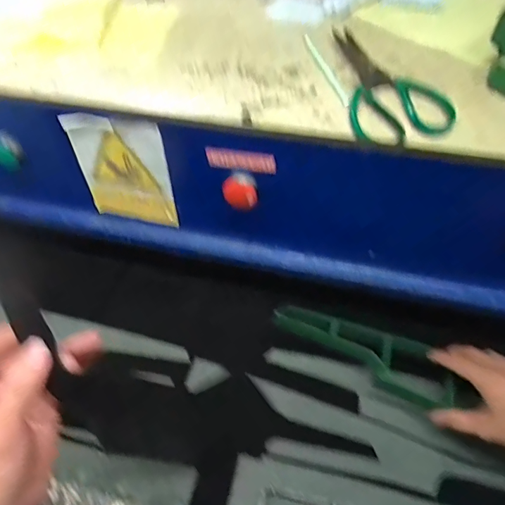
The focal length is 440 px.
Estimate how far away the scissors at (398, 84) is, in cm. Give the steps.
Opposite edges: (332, 32), (456, 117)
Actual span across the view: about 17.8 cm
Span in the image = sqrt((456 - 332)^2 + (117 - 32)^2) = 150 px
Depth = focal length * actual span / span in the image = 440 * 17.8 / 150 = 52.2 cm
